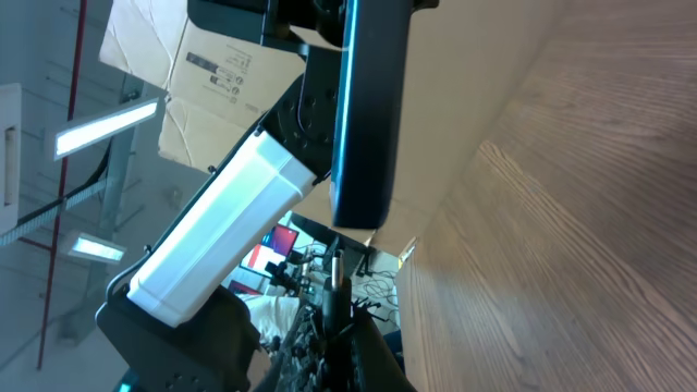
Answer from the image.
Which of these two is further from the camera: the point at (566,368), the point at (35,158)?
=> the point at (35,158)
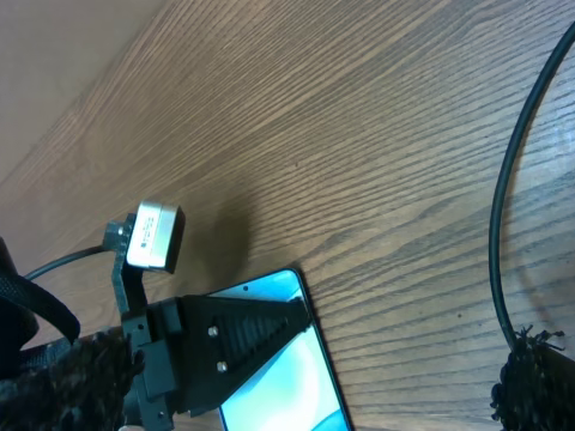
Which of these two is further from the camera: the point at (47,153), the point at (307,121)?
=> the point at (47,153)
